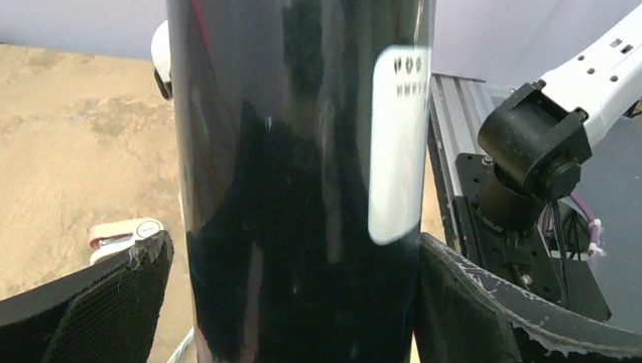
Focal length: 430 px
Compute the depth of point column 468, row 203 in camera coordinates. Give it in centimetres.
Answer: 48.0 cm
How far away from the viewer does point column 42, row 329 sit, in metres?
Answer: 0.077 m
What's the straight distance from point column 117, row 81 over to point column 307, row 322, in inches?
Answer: 23.6 in
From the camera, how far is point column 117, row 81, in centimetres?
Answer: 59.8 cm
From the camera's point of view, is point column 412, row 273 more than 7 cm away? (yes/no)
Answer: Yes
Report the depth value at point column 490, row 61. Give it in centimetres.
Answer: 65.9 cm
